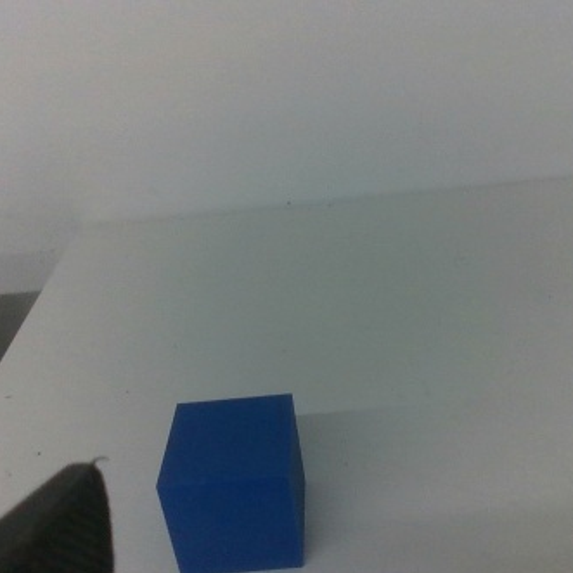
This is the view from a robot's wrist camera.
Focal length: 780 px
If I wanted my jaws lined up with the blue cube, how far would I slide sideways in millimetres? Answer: Left 37 millimeters
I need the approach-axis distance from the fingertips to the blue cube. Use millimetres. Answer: ~146 millimeters
